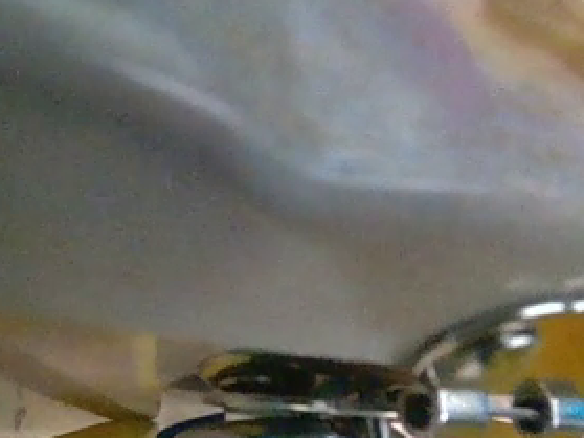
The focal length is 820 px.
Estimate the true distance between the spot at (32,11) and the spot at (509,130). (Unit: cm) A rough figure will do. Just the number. 2
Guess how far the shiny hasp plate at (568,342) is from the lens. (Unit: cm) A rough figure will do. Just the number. 5
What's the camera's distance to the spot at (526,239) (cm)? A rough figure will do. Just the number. 4
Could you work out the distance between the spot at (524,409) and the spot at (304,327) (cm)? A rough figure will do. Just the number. 2
